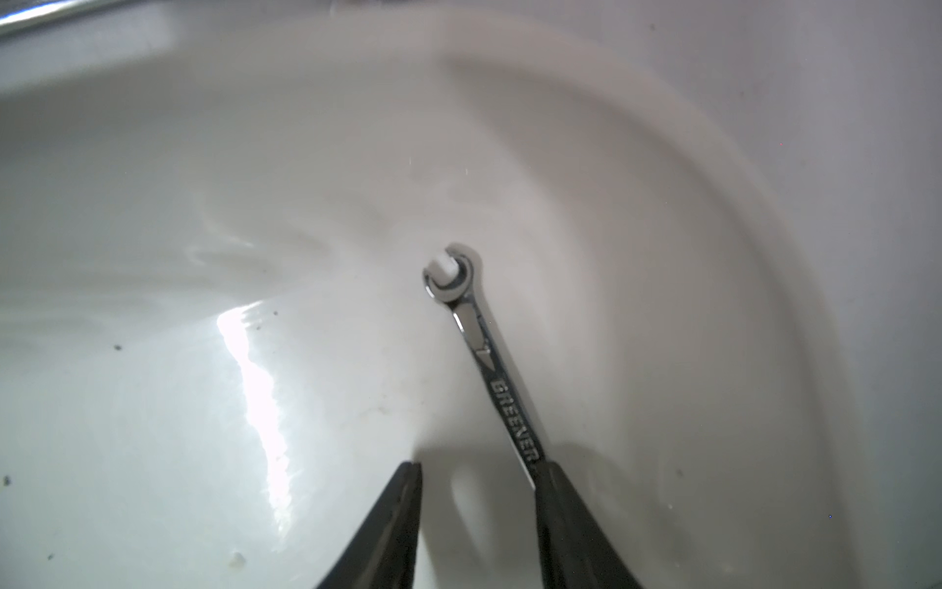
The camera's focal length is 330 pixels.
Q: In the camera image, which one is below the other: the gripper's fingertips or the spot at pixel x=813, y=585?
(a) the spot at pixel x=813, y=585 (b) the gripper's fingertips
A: a
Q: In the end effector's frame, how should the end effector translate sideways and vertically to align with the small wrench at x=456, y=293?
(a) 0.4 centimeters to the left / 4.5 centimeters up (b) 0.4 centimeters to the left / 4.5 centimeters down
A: a
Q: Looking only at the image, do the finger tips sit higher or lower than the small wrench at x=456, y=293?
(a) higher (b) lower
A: b
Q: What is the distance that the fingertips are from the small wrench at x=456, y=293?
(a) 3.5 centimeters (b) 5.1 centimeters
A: b
